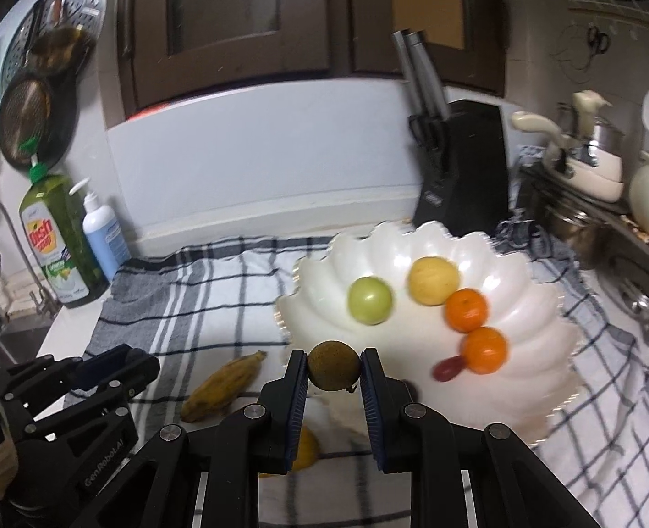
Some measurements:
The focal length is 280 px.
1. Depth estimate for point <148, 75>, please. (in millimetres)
Around 333 mm
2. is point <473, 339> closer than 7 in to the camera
No
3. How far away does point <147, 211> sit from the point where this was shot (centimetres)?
Around 41.6 cm
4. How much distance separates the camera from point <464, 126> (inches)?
Around 12.4 in
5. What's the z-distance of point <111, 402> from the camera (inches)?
Around 4.0 in
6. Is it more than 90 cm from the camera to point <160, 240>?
No
